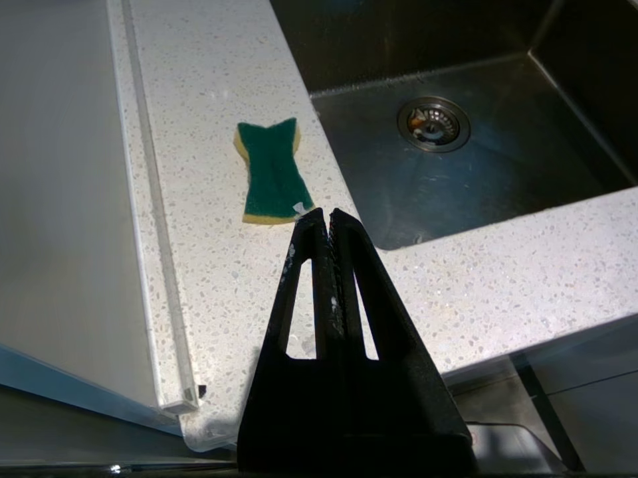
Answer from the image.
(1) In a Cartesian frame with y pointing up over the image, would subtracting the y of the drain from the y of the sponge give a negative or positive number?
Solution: negative
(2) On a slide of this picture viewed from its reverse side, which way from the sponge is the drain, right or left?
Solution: left
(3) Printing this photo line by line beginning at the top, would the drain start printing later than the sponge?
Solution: no
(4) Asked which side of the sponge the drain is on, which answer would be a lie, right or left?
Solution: left
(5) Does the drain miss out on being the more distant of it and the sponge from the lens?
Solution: no
